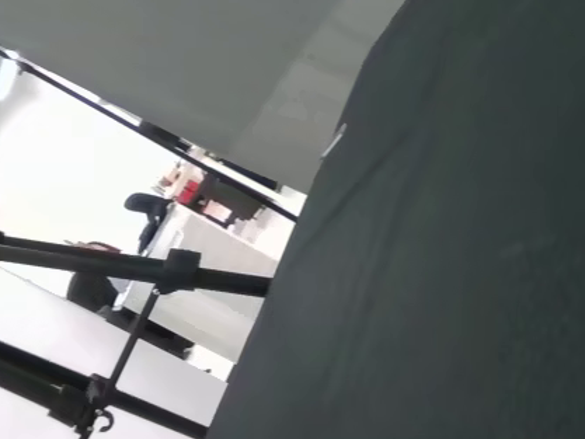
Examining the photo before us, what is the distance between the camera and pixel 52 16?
6.760ft

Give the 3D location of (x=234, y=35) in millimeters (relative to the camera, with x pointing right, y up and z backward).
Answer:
(-133, 426, -1980)

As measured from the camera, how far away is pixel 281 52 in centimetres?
199.4

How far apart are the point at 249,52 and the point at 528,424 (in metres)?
1.835

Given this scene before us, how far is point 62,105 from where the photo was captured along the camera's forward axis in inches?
241.09

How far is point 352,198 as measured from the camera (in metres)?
0.618

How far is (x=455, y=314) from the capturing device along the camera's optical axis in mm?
337

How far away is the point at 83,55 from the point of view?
216.6 cm

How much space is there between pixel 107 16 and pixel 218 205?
3304mm

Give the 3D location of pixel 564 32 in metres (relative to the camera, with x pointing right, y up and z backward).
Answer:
(0.126, 0.086, -0.393)

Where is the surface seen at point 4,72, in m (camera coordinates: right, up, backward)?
(-2.013, 1.037, -6.113)

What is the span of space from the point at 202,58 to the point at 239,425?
5.259 feet

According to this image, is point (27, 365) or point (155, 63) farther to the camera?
point (155, 63)

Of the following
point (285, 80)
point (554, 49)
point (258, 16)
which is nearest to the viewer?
point (554, 49)

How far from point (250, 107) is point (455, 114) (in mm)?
1741

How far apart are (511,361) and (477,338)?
0.100 ft

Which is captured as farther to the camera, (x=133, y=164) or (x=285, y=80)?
(x=133, y=164)

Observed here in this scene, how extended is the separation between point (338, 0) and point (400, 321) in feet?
4.962

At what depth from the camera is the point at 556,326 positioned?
263 millimetres

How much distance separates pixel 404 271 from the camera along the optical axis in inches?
16.74

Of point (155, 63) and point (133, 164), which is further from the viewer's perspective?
point (133, 164)

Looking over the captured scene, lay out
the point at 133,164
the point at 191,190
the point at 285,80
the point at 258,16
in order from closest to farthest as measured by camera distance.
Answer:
the point at 258,16 → the point at 285,80 → the point at 191,190 → the point at 133,164

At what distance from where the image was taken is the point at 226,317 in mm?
2721
